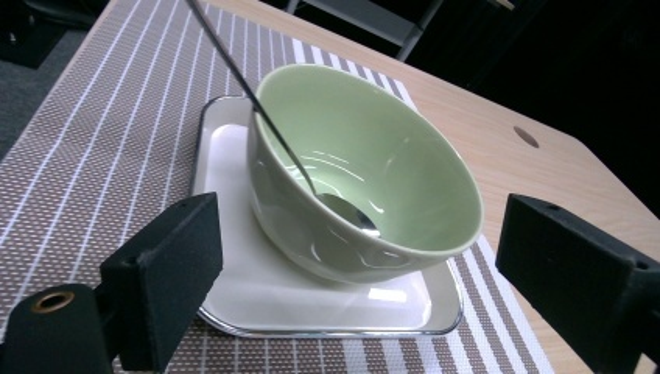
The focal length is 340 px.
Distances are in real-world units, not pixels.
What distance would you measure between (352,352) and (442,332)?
0.048m

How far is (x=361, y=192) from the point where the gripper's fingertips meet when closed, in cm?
10.8

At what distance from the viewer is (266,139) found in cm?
12.4

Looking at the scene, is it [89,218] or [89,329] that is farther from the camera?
[89,218]

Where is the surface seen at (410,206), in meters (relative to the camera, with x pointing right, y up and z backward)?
(0.049, -0.012, -0.206)

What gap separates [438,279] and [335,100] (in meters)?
0.123

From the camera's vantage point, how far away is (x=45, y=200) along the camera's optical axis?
14.3cm

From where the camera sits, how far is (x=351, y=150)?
215 mm

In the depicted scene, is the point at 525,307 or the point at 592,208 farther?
the point at 592,208

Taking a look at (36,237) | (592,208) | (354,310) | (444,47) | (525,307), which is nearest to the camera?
(36,237)

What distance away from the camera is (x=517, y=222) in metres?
0.090

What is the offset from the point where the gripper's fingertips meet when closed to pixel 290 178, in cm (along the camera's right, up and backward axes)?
(-2.3, 1.1, -0.3)

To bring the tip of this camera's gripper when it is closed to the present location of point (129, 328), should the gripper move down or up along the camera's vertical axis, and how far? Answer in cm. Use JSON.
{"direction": "down", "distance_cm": 1.8}

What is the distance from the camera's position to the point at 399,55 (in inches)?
82.39

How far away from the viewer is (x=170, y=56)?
0.248 meters

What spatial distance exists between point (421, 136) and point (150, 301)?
0.176 metres

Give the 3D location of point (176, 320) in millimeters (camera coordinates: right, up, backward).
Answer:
(-32, -28, -70)

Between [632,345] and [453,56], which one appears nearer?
[632,345]

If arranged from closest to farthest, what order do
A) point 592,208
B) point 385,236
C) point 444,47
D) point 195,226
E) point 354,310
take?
point 195,226 < point 354,310 < point 385,236 < point 592,208 < point 444,47

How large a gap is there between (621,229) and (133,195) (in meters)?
0.558

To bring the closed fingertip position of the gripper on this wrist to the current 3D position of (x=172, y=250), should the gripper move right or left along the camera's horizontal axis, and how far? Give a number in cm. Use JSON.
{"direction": "left", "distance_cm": 4.1}

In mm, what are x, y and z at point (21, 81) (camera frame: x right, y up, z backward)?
(-916, 313, -995)

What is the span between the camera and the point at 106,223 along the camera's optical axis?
0.148 meters

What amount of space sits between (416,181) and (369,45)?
242.3cm

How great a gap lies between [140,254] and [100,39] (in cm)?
23.4

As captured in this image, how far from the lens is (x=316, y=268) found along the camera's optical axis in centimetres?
14.8

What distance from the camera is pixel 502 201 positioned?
338 mm
